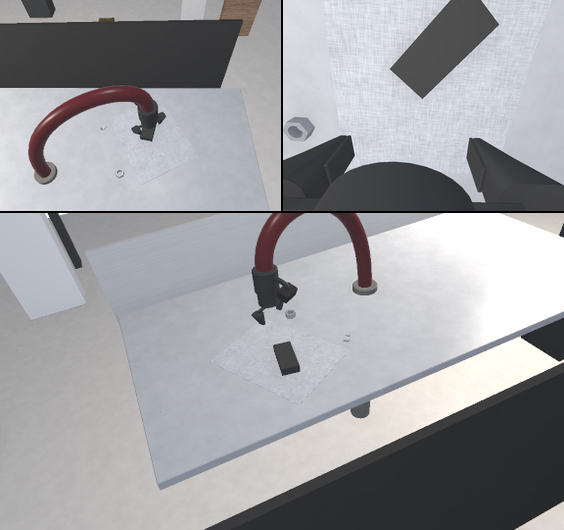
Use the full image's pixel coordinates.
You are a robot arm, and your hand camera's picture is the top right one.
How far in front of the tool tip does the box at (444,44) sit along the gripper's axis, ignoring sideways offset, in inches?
~4.0 inches
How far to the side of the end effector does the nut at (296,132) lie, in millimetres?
190 millimetres left
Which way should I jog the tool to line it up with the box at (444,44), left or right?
right
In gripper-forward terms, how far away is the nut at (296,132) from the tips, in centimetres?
~11.7 centimetres
